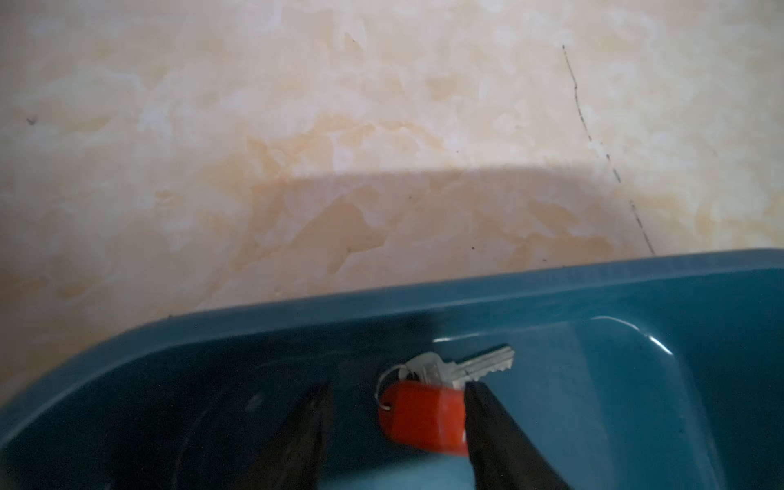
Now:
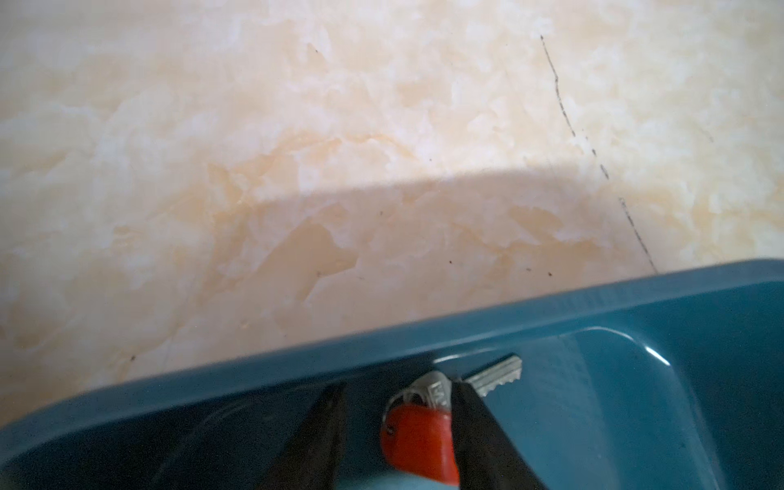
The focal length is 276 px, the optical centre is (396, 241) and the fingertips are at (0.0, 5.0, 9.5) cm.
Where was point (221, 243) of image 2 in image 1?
[257, 214]
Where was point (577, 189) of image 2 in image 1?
[592, 189]
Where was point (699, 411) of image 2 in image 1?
[696, 398]
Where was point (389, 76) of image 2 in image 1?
[421, 70]
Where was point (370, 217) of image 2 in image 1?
[400, 201]
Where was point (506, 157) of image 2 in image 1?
[528, 154]
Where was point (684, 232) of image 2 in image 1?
[687, 236]
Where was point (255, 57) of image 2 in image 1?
[294, 41]
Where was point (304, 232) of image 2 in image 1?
[337, 210]
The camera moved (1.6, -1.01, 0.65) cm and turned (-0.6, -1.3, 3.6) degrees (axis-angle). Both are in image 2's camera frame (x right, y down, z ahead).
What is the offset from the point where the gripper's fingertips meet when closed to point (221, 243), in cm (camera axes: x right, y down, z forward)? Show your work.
Match in image 1: (257, 214)
Lens distortion: small
With the camera's turn undone = (257, 214) rotated by (0.6, 1.3, -3.6) degrees = (263, 220)
Disparity in x = 263 - 221 = 42 px
Pixels from centre = 263 - 396 = -133 px
Depth = (focal length * move right - pixels from centre * move ahead) / disparity = (276 * 1.6 - (-133) * 0.65) / 42 = (441.6 - (-86.45)) / 42 = 528.05 / 42 = 12.6 cm
Right of the camera = (x - centre x) * depth / focal length = (221 - 396) * 12.6 / 276 = -8.0 cm
Down from the camera = (y - centre y) * depth / focal length = (243 - 241) * 12.6 / 276 = 0.1 cm
From the fingertips = (right, down, depth) - fingertips = (-8.0, 0.1, 12.6) - (0.0, 5.0, 9.5) = (-8.0, -4.9, 3.1) cm
Between the fingers? no
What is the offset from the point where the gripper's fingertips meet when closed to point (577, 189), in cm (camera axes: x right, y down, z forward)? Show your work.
Match in image 1: (592, 189)
Lens distortion: small
With the camera's turn undone = (592, 189) rotated by (0.6, 1.3, -3.6) degrees = (598, 172)
Disparity in x = 598 - 577 = 21 px
Pixels from centre = 598 - 396 = 202 px
Depth = (focal length * move right - pixels from centre * move ahead) / disparity = (276 * 1.6 - 202 * 0.65) / 21 = (441.6 - 131.3) / 21 = 310.3 / 21 = 14.8 cm
Right of the camera = (x - centre x) * depth / focal length = (577 - 396) * 14.8 / 276 = 9.7 cm
Down from the camera = (y - centre y) * depth / focal length = (189 - 241) * 14.8 / 276 = -2.8 cm
From the fingertips = (right, down, depth) - fingertips = (9.7, -2.8, 14.8) - (0.0, 5.0, 9.5) = (9.7, -7.8, 5.3) cm
Between the fingers? no
